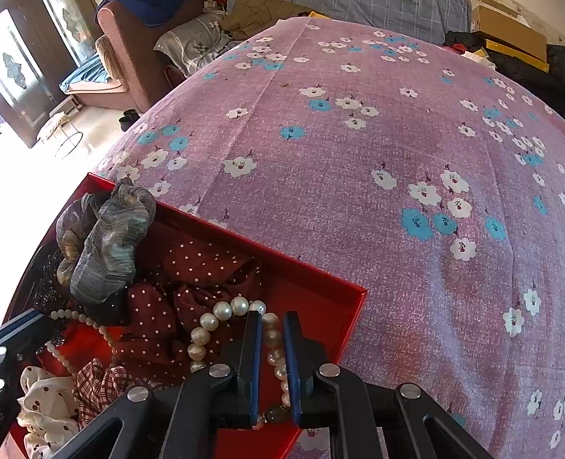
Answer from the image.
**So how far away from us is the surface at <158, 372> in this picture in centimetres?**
Approx. 11.3 centimeters

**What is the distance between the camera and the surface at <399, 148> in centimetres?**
Approx. 21.2 centimeters

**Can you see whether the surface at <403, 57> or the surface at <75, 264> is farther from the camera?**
The surface at <403, 57>

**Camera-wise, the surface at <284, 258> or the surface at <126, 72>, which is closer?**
The surface at <284, 258>

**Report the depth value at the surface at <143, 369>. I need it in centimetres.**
Approx. 11.3 centimeters

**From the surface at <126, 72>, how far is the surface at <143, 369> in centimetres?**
Approx. 181.6 centimeters

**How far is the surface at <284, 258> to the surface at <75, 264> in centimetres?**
Approx. 13.9 centimeters

